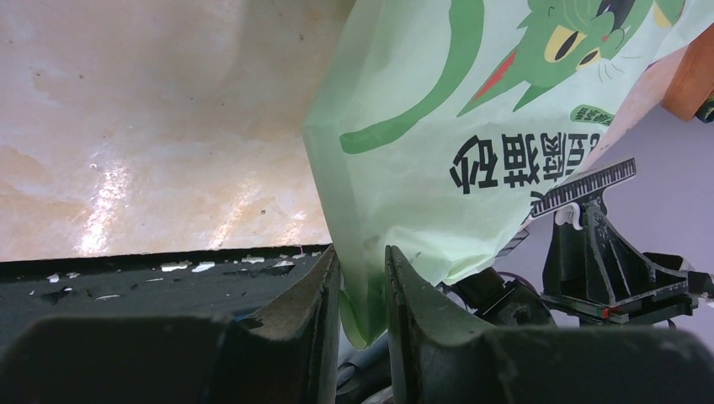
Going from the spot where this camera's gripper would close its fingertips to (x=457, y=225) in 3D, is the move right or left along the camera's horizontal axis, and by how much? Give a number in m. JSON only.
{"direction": "right", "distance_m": 0.046}

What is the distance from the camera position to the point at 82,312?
16.8 centimetres

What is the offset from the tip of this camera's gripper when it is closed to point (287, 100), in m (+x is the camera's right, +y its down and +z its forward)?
(-0.031, -0.061, 0.000)

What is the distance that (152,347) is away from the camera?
0.032m

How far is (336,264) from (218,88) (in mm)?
74

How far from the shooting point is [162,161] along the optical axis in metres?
0.136

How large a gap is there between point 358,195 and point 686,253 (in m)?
0.743

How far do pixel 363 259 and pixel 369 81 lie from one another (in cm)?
6.4

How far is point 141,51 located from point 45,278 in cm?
10.3

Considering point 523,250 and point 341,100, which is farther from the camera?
point 523,250

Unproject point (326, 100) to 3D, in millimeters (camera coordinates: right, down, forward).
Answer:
(-12, -34, 121)

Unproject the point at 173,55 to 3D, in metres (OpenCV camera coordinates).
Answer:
(-0.058, -0.045, 0.111)

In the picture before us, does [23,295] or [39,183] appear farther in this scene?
[23,295]

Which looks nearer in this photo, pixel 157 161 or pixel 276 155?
pixel 157 161

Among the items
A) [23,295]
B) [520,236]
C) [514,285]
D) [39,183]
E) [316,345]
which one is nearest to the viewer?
[316,345]

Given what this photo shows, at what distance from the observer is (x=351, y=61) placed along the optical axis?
0.396ft

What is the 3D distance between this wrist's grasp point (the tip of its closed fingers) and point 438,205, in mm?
41

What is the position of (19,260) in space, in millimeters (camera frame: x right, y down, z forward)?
(-126, 21, 132)

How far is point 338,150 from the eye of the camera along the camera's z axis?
0.126 meters

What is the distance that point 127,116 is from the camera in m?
0.116

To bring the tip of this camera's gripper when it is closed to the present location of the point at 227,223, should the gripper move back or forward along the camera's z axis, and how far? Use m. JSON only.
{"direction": "forward", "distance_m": 0.035}

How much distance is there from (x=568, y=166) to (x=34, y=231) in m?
0.248

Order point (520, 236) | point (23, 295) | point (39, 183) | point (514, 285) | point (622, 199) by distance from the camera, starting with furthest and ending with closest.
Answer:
point (520, 236) → point (622, 199) → point (514, 285) → point (23, 295) → point (39, 183)

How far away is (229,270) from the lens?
0.213 metres

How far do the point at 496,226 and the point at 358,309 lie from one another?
9.7 centimetres

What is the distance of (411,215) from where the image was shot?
0.514 ft

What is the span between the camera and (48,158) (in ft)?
0.366
